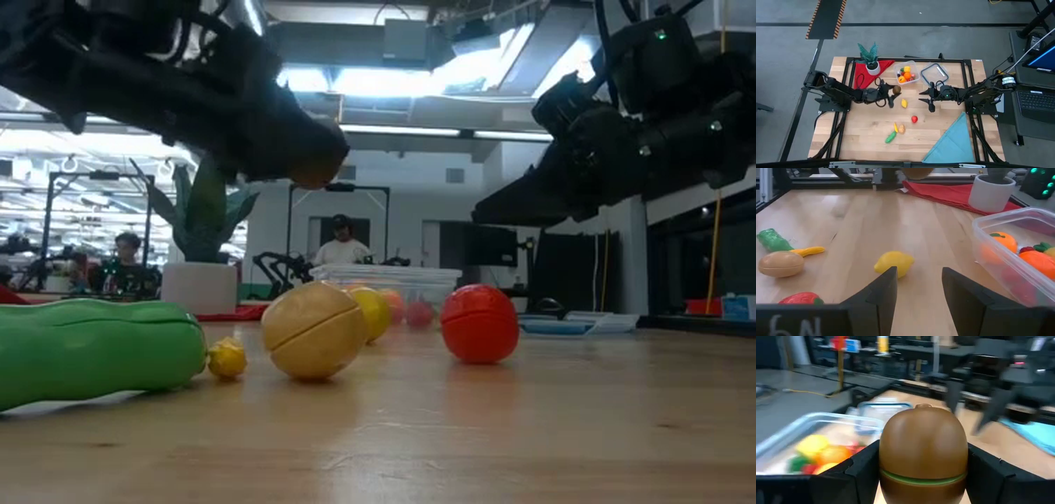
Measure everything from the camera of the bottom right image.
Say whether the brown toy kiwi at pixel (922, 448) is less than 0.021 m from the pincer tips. no
